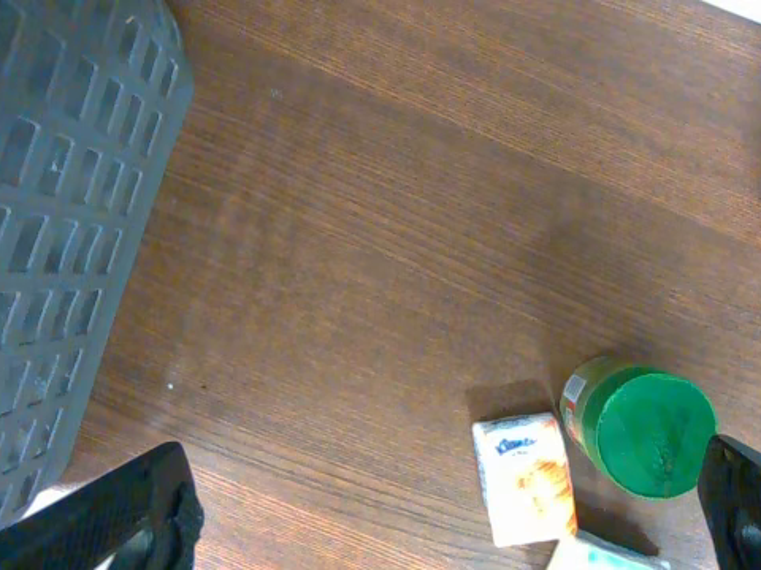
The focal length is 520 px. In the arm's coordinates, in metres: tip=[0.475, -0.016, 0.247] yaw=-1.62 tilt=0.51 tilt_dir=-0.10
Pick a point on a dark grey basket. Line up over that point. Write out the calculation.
Dark grey basket: at (65, 73)
Where the gripper would land: (437, 357)
Gap right in the image ≈ -0.161 m
Gap up in the image ≈ 0.130 m
Image right, in the arm's axes = (cos(yaw), sin(yaw)) = (cos(-1.62), sin(-1.62)) = (-0.049, -0.999)
Image up, in the arm's axes = (-sin(yaw), cos(yaw)) = (0.999, -0.049)
Move = gap right × image right + gap up × image up = -0.161 × (-0.049, -0.999) + 0.130 × (0.999, -0.049) = (0.138, 0.154) m
Target = tip + move = (0.475, -0.016) + (0.138, 0.154) = (0.613, 0.138) m
Distance to move = √(0.138² + 0.154²) = 0.207 m
Already lined up (within 0.02 m)? 0.207 ≥ 0.02, so no
